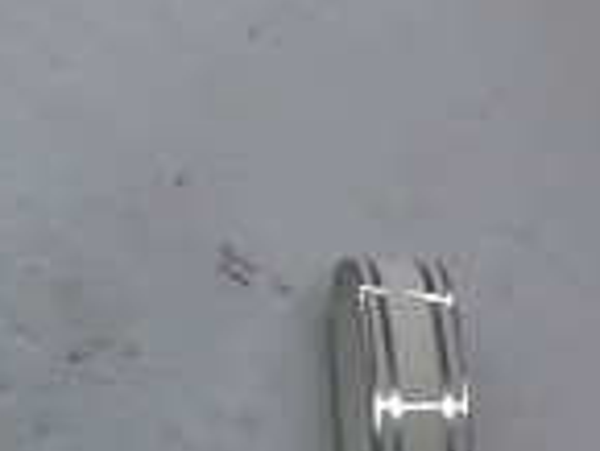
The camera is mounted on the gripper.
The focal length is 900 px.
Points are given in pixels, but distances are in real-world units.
| Euclidean distance the spot at (490, 411) to the spot at (403, 448) | 34 mm |
| Euclidean distance the spot at (130, 171) to the spot at (573, 448) | 98 mm |
| Euclidean distance the spot at (167, 403) to the spot at (564, 117) | 111 mm |
| the spot at (477, 97) depth (from camera) | 207 mm |
| lens-to-spot at (403, 448) distance | 141 mm |
| depth reading for the spot at (490, 411) | 169 mm |
| sensor-to-spot at (573, 448) distance | 170 mm |
